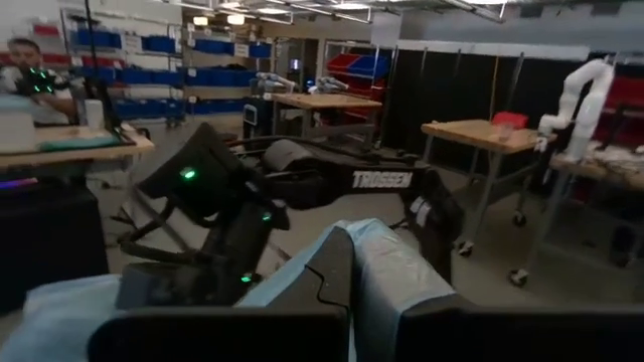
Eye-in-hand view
In camera coordinates, the surface at <630, 100> has a depth of 8.3 ft.
Seen from the camera, the surface at <480, 110> lies at a depth of 13.3 ft.
Measured from the camera, the farther of the surface at <602, 71> and the surface at <556, 172> is the surface at <556, 172>.
In this image, the depth of the surface at <255, 23> is roughly 17.4 ft.
The depth of the surface at <599, 315> is 0.1 ft.
